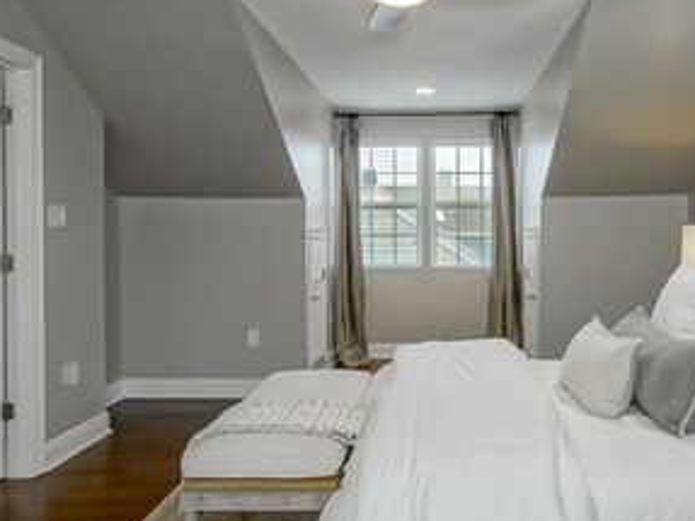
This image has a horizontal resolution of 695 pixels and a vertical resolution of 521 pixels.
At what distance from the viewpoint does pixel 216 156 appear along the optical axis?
186 inches

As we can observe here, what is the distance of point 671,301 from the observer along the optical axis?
2910mm

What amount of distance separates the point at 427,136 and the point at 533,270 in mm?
1857

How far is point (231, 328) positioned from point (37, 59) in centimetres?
233

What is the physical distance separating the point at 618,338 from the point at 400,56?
253 cm

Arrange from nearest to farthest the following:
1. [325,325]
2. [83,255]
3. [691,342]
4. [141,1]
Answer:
[691,342] → [141,1] → [83,255] → [325,325]

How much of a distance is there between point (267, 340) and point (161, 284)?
90 cm

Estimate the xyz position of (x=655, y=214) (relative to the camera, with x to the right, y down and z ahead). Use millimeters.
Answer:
(2278, -340, 4699)

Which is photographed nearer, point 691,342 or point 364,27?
point 691,342

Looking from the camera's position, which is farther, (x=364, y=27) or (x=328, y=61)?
(x=328, y=61)

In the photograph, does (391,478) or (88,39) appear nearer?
(391,478)

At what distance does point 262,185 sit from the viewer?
5.02 m

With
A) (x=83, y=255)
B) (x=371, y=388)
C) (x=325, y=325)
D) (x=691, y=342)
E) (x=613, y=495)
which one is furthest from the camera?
(x=325, y=325)

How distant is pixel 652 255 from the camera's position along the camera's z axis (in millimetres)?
4736

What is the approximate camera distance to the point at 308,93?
5085 millimetres

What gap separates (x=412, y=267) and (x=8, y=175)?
362 centimetres

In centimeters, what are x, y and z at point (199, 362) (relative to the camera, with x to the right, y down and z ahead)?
(-105, 74, 535)

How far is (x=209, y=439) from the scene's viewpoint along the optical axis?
7.57 feet

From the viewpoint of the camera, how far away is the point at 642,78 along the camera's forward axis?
3.58 m

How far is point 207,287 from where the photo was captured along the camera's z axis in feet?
17.5

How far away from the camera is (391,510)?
1.77 metres

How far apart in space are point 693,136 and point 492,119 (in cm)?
223

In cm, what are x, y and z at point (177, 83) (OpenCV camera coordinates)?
(-95, -103, 407)
